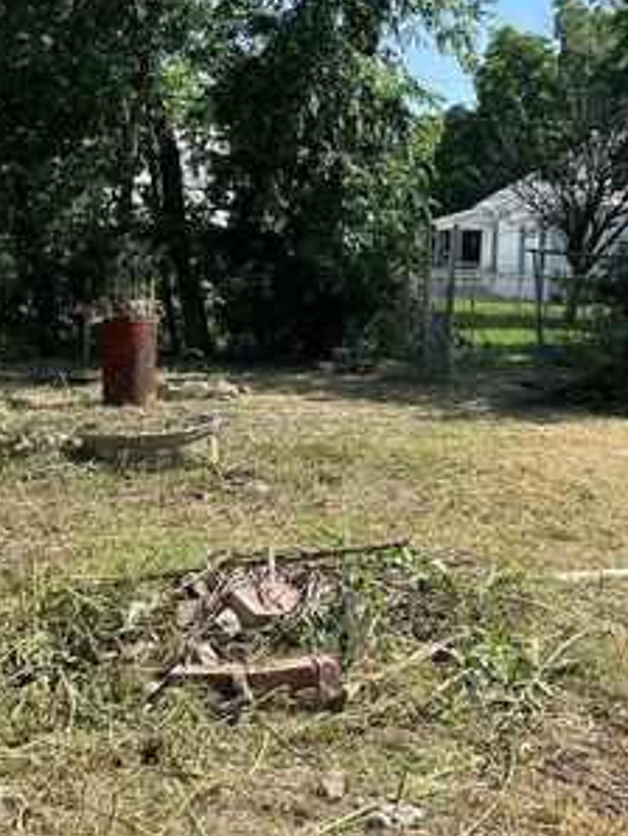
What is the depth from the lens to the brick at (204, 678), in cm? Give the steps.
Edge pixels: (167, 673), (246, 681)
Physical span across the line of sight ≈ 26.5 cm
Span in the image = √((246 - 167)² + (681 - 673)²) = 79 px
Focal length ≈ 1310 px
Depth = focal length · physical span / span in the image = 1310 · 26.5 / 79 = 439.4 cm
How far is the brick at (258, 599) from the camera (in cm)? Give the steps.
Edge pixels: (225, 607), (300, 591)
Physical span across the line of sight ≈ 27.9 cm
Span in the image = √((300 - 225)² + (607 - 591)²) = 77 px
Depth = focal length · physical span / span in the image = 1310 · 27.9 / 77 = 474.7 cm
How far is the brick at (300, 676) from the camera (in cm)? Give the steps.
Edge pixels: (244, 678), (343, 678)
Physical span across the line of sight ≈ 33.0 cm
Span in the image = 343 - 244 = 99 px
Depth = focal length · physical span / span in the image = 1310 · 33.0 / 99 = 436.7 cm
